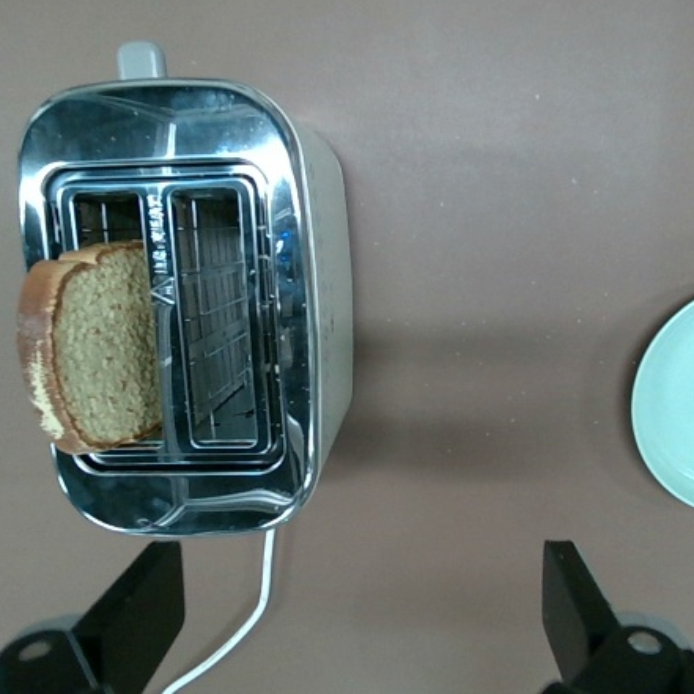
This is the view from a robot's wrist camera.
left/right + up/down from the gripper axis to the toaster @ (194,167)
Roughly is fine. Left by 0.10m, up by 0.13m.
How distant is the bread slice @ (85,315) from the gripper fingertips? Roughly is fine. 0.21m.
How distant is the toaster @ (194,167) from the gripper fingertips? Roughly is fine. 0.22m.
